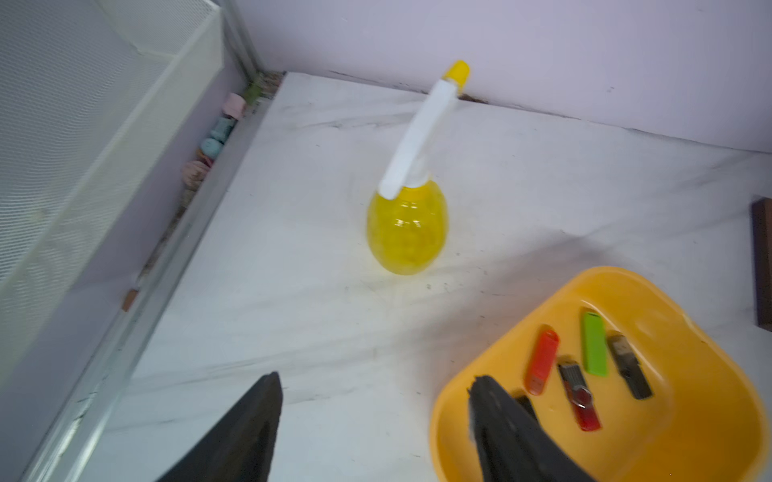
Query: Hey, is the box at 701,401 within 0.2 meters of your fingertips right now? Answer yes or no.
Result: No
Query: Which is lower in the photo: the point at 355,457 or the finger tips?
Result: The point at 355,457
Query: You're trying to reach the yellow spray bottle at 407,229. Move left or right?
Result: right
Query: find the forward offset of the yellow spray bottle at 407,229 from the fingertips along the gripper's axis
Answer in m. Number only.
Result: 0.157
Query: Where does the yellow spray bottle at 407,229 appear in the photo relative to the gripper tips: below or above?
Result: Above
